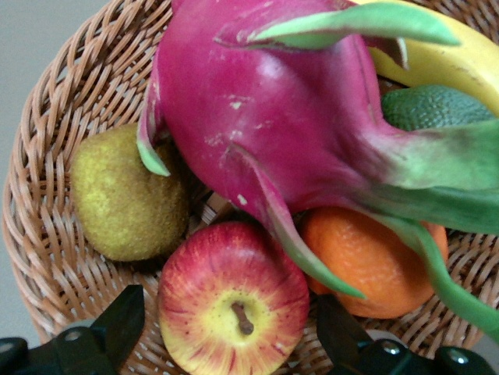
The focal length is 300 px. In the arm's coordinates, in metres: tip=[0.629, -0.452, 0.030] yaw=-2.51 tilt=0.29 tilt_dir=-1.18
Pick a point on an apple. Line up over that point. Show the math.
Apple: at (235, 302)
Going straight down, the gripper lands at: (233, 305)
Error right in the picture ≈ 0.001 m
Error up in the picture ≈ 0.008 m
Picture right, in the arm's axes = (cos(yaw), sin(yaw)) = (cos(-2.51), sin(-2.51)) = (-0.807, -0.590)
Picture up, in the arm's axes = (-sin(yaw), cos(yaw)) = (0.590, -0.807)
Move = error right × picture right + error up × picture up = 0.001 × (-0.807, -0.590) + 0.008 × (0.590, -0.807) = (0.004, -0.007) m
Target = tip + move = (0.629, -0.452) + (0.004, -0.007) = (0.633, -0.459) m
Length of the move = √(0.004² + (-0.007)²) = 0.008 m
Lined up before the move (within 0.02 m)? 0.008 < 0.02, so yes
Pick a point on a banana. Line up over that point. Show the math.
Banana: at (466, 66)
Going straight down, the gripper lands at: (233, 305)
Error right in the picture ≈ 0.132 m
Error up in the picture ≈ 0.129 m
Picture right, in the arm's axes = (cos(yaw), sin(yaw)) = (cos(-2.51), sin(-2.51)) = (-0.807, -0.590)
Picture up, in the arm's axes = (-sin(yaw), cos(yaw)) = (0.590, -0.807)
Move = error right × picture right + error up × picture up = 0.132 × (-0.807, -0.590) + 0.129 × (0.590, -0.807) = (-0.030, -0.182) m
Target = tip + move = (0.629, -0.452) + (-0.030, -0.182) = (0.599, -0.634) m
Length of the move = √((-0.030)² + (-0.182)²) = 0.184 m
Lined up before the move (within 0.02 m)? 0.184 ≥ 0.02, so no
